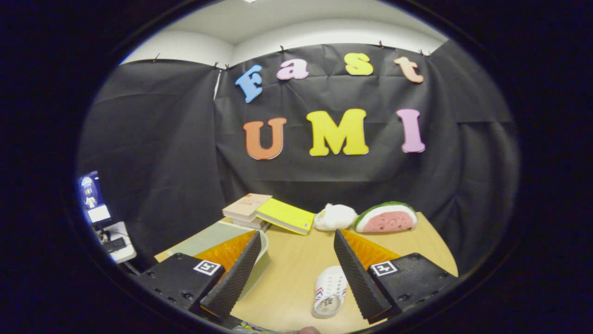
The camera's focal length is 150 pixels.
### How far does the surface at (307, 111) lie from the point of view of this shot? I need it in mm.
Approximately 915 mm.

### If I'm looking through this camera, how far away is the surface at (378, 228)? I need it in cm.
54.4 cm or so.

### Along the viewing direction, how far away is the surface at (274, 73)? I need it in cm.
95.3 cm.

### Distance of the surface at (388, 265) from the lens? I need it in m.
0.061 m or so.

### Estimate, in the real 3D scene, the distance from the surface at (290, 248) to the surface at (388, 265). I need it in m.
Approximately 0.536 m.

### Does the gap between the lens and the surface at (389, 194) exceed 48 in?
No.

